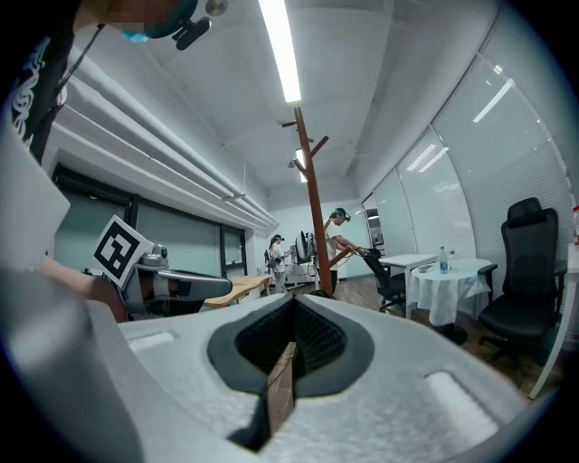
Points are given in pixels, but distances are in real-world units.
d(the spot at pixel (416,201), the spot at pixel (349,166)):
110.3 in
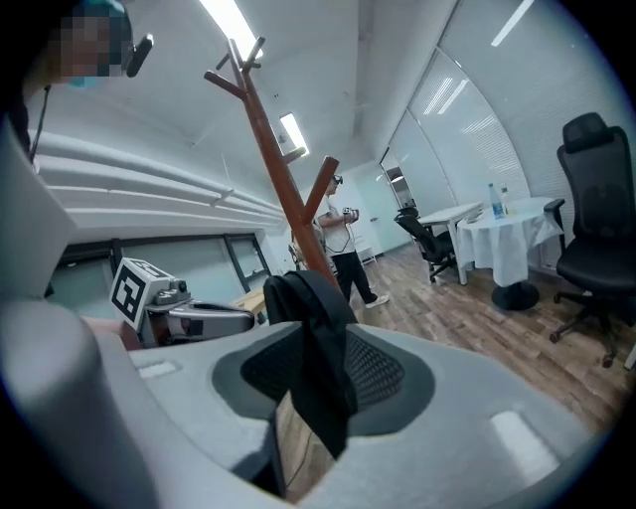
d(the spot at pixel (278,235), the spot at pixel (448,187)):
147.9 in
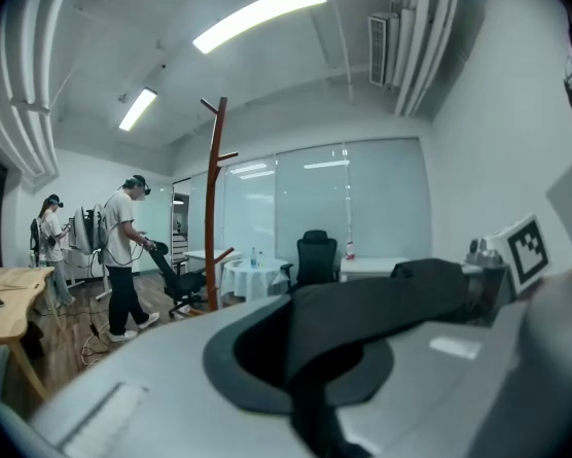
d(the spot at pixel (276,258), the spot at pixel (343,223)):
45.5 in
